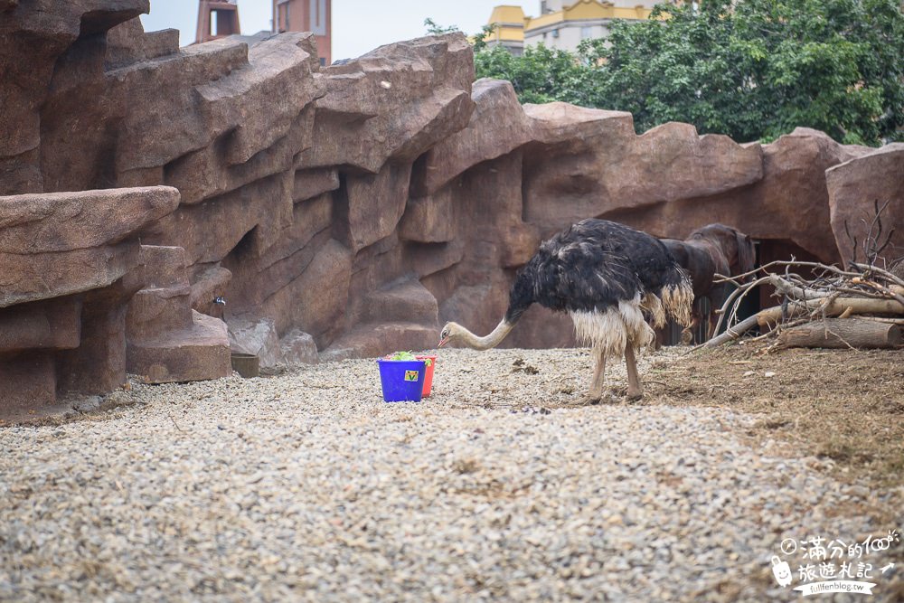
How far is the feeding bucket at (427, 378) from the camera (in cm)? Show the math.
Edge pixels: (424, 355), (429, 397)
True size ≈ 29.4 cm
Size in pixels = √((429 − 424)² + (397 − 355)²) = 42 px
Focal length ≈ 980 px
Distance = focal length × true size ÷ size in pixels = 980 × 29.4 ÷ 42 = 686.0 cm
